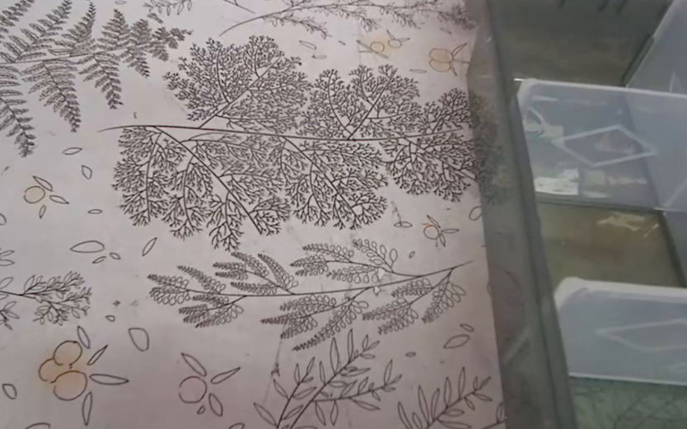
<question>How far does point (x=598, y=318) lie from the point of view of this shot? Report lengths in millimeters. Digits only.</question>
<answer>143</answer>
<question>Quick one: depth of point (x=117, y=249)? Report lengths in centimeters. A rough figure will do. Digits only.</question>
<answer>20</answer>
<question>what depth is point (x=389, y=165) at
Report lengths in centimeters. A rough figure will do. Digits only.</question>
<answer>22</answer>
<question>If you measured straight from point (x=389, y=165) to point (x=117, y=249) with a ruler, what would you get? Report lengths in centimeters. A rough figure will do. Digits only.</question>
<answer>11</answer>
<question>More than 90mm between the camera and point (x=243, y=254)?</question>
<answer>Yes</answer>
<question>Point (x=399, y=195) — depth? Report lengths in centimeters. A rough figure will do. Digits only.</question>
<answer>22</answer>
